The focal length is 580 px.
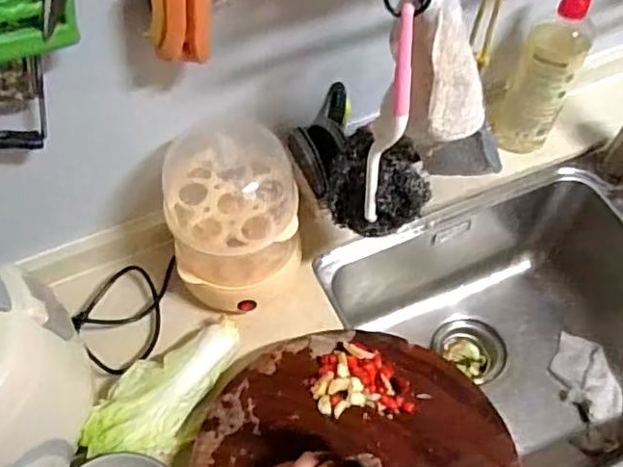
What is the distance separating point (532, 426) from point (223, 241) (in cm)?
53.3

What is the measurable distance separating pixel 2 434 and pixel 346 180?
0.383 m

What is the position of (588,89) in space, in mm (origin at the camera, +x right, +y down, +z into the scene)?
(398, -199, 920)

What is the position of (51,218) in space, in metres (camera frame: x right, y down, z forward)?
(-0.302, -0.015, 0.678)

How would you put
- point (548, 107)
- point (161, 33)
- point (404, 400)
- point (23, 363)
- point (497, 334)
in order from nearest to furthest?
1. point (23, 363)
2. point (161, 33)
3. point (404, 400)
4. point (548, 107)
5. point (497, 334)

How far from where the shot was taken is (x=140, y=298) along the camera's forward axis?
2.301 feet

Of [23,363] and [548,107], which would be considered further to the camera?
[548,107]

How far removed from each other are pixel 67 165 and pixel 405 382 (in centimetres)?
43.9

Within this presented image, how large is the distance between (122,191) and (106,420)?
273mm

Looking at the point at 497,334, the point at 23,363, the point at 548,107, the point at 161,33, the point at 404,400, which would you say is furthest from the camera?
the point at 497,334

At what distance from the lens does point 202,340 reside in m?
0.623

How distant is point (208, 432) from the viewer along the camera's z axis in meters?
0.560

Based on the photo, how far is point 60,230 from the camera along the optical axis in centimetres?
68.5

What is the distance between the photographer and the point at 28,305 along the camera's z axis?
484 millimetres

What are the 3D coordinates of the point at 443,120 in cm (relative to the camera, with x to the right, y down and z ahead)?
(11.2, -9.2, 53.6)

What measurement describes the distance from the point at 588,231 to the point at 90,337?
2.450ft

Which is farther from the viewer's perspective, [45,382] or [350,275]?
[350,275]

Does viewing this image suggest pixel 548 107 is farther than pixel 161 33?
Yes

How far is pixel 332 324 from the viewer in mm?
693

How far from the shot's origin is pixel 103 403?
1.887 feet

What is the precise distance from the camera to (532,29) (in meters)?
0.785

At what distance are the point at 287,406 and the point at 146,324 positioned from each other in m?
0.214

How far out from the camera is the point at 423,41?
493 millimetres
